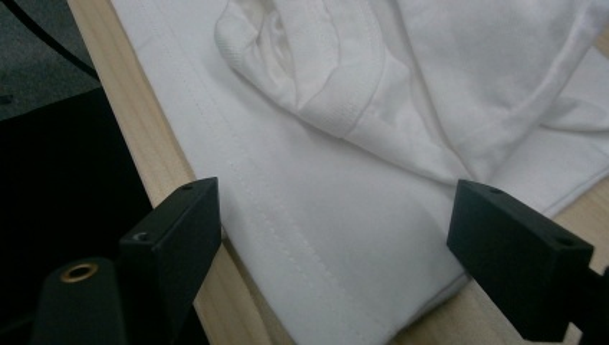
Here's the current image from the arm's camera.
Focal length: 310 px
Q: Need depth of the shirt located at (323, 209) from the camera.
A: around 10.5 cm
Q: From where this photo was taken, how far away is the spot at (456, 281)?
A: around 9.4 cm
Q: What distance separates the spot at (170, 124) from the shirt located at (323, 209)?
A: around 6.9 cm
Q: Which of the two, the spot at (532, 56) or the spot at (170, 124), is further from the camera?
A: the spot at (170, 124)
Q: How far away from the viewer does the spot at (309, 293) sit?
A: around 9.2 cm
